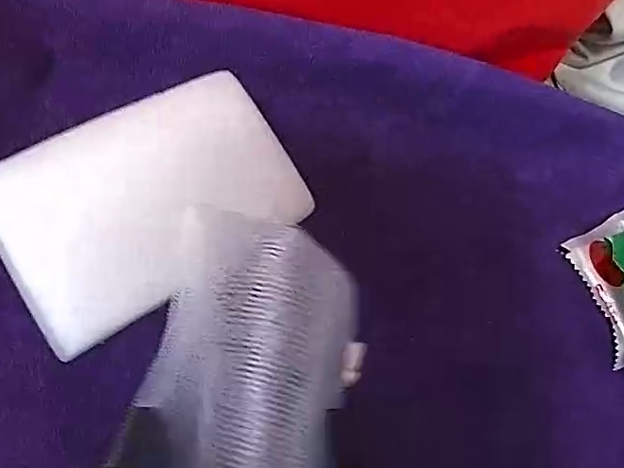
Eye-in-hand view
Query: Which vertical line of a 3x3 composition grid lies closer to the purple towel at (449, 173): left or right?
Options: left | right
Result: right
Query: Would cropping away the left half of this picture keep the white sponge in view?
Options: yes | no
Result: no
